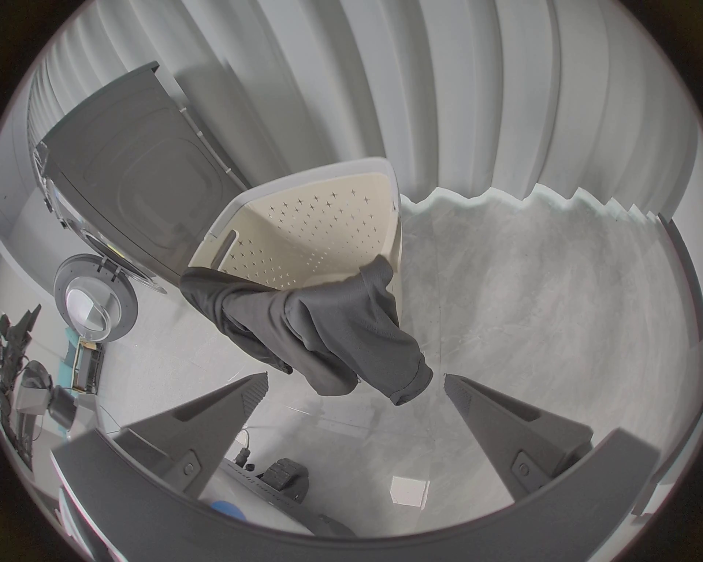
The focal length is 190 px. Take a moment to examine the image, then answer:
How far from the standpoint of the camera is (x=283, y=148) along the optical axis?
54.8 cm

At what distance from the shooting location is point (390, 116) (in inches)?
17.77

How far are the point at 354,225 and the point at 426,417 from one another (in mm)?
468

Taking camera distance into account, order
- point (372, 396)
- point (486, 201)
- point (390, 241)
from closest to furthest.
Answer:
point (390, 241), point (372, 396), point (486, 201)

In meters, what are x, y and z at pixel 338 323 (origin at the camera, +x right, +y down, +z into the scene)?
(-0.013, 0.039, 0.171)

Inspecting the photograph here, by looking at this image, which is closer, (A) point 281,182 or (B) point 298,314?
(B) point 298,314

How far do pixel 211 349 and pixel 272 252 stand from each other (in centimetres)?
53.4

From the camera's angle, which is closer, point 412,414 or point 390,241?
point 390,241

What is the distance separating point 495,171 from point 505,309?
509 mm

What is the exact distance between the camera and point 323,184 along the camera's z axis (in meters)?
0.34

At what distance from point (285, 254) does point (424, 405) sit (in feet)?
1.77

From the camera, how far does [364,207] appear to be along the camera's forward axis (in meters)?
0.37

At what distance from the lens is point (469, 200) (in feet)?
2.03

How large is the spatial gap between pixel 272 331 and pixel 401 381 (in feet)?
0.59

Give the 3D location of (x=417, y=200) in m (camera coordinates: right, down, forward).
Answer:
(0.250, -0.305, 0.668)

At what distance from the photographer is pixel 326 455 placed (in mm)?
367

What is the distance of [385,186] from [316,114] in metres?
0.47

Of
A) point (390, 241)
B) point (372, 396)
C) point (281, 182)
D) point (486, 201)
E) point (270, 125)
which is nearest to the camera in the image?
point (390, 241)

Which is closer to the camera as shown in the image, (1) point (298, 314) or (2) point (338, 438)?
(1) point (298, 314)

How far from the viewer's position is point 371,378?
0.24 meters

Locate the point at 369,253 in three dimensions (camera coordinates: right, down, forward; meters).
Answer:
(0.046, -0.073, 0.495)

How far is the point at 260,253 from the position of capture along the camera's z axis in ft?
1.55

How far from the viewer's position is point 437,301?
1.602ft
